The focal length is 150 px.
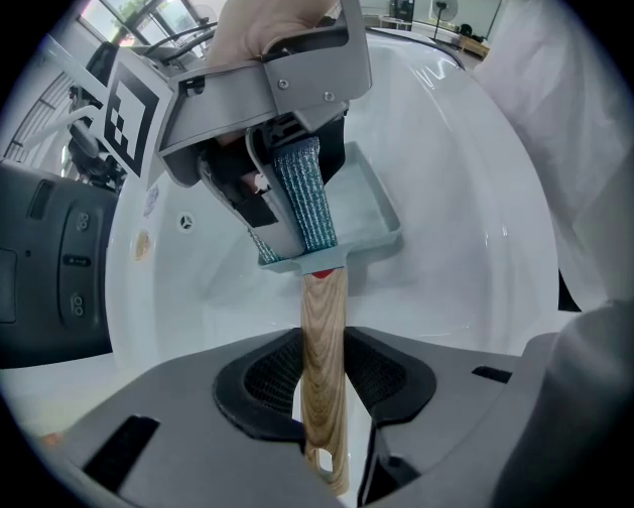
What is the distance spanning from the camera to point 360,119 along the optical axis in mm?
231

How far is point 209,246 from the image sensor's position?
0.186 m

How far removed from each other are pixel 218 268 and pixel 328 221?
0.173m

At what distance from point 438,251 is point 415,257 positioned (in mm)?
27

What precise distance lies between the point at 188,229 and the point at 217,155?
14.3 cm

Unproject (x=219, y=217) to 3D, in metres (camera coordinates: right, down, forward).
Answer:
(-0.146, -0.055, 0.202)

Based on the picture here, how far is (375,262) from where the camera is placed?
158 millimetres

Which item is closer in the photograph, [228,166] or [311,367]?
[228,166]

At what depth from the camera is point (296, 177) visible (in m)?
0.102

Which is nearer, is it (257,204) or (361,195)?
(257,204)

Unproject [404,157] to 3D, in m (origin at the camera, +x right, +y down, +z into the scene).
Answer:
(0.130, -0.144, 0.187)

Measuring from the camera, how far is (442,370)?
1.51 inches

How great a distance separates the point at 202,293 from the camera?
0.167 m

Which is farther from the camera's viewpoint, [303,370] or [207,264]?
[207,264]

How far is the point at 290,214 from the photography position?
103 mm

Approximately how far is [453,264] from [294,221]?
161 millimetres

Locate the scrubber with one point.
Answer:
(305, 198)

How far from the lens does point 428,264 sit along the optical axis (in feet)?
0.446
